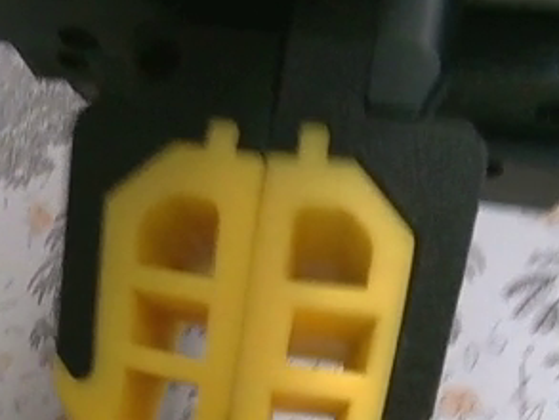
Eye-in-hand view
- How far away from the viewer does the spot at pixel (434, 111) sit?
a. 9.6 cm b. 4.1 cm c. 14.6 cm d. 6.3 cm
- a
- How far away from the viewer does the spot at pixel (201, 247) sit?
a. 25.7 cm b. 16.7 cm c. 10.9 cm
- c
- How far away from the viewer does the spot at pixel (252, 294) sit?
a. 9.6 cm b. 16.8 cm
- a
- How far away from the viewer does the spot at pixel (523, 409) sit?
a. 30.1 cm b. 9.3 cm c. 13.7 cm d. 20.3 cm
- a
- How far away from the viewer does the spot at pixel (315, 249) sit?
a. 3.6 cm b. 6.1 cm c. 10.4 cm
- c
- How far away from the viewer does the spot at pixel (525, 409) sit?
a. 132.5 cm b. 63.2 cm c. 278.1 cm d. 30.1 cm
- d
